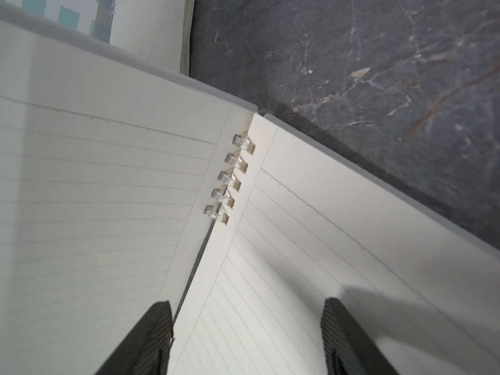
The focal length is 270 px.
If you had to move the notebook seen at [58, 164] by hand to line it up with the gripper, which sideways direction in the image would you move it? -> right
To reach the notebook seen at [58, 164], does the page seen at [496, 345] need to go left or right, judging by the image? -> left
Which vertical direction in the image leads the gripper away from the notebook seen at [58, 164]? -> down
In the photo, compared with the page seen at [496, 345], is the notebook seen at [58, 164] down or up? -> up
